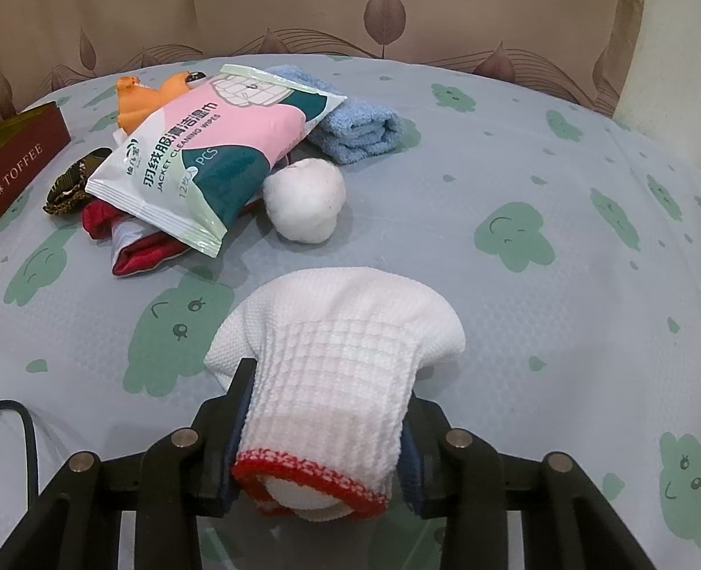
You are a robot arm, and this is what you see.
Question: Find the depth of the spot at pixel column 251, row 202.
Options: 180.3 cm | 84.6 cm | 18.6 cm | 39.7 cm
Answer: 18.6 cm

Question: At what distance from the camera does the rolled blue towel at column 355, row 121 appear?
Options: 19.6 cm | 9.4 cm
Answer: 19.6 cm

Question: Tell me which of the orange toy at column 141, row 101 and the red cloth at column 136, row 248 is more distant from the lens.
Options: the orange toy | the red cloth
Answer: the orange toy

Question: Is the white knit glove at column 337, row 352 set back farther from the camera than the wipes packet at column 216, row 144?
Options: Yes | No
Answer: No

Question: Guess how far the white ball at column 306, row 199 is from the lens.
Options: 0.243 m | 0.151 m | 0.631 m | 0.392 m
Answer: 0.151 m

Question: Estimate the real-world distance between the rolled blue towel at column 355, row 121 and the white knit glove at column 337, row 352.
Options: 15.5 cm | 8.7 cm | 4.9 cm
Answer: 15.5 cm

